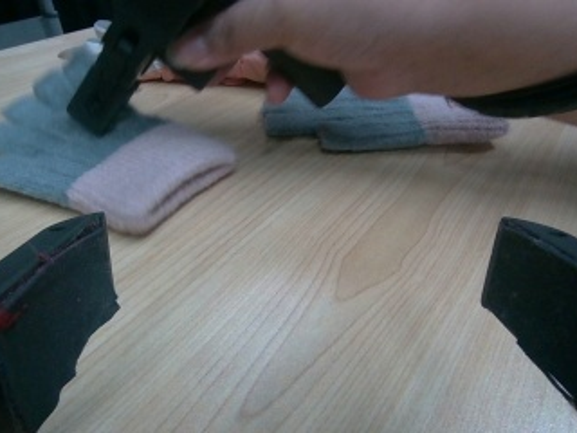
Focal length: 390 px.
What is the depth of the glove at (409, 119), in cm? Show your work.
Real size ≈ 15.4 cm
Edge pixels: (264, 119), (503, 119)
Apparent size = 503 − 264 = 239 px
Distance = focal length × real size ÷ apparent size = 390 × 15.4 ÷ 239 = 25.1 cm
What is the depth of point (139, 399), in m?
0.13
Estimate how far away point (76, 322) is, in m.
0.08
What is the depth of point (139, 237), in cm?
19.1
